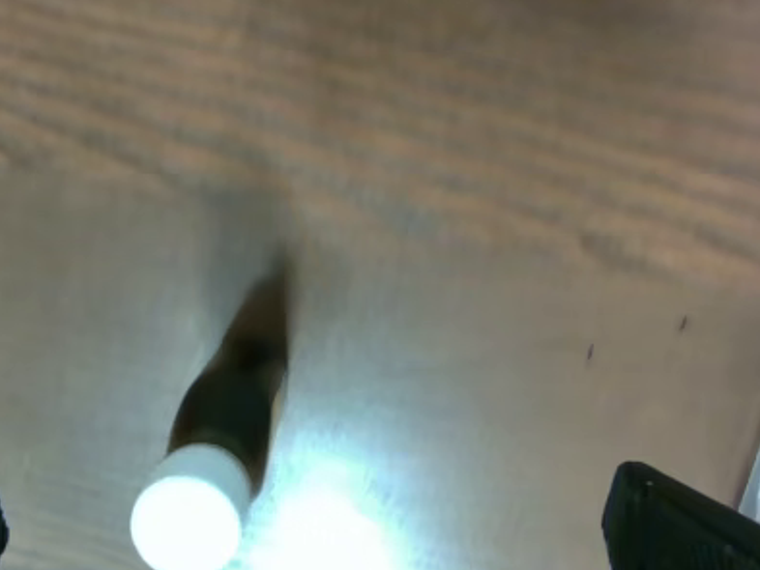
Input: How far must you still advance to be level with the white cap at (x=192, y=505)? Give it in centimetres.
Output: Roughly 5.1 centimetres.
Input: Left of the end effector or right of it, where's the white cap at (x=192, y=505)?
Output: Left, I think.
